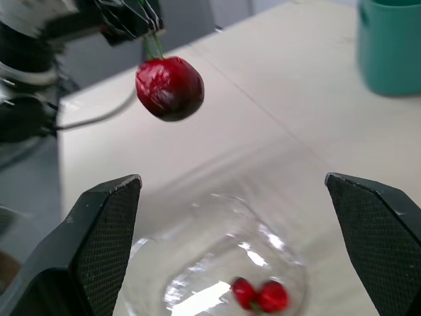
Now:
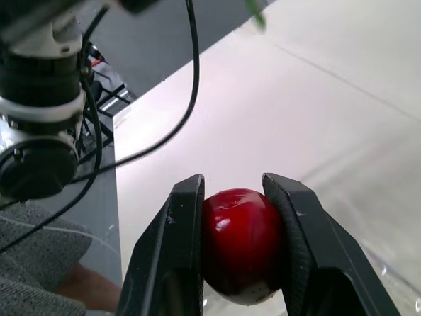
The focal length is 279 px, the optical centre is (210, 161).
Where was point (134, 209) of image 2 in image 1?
[70, 183]
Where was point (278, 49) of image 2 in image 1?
[213, 70]
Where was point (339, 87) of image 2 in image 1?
[252, 109]
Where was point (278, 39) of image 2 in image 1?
[214, 61]
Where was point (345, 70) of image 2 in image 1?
[258, 97]
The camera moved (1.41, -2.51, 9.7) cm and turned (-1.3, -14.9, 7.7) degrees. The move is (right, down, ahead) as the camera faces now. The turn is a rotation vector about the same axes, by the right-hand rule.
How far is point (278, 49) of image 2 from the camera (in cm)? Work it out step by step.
Match in image 1: (213, 70)
Lens distortion: small
Corrected for the turn = (213, 70) rotated by (1.3, 14.9, -7.7) degrees = (274, 55)
Parallax in y = 55 − 49 = 6 px, too small to triangulate
Depth ≈ 50.9 cm
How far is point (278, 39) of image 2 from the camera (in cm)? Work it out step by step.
Match in image 1: (214, 61)
Lens distortion: small
Corrected for the turn = (214, 61) rotated by (1.3, 14.9, -7.7) degrees = (274, 46)
Parallax in y = 46 − 39 = 7 px, too small to triangulate
Depth ≈ 53.5 cm
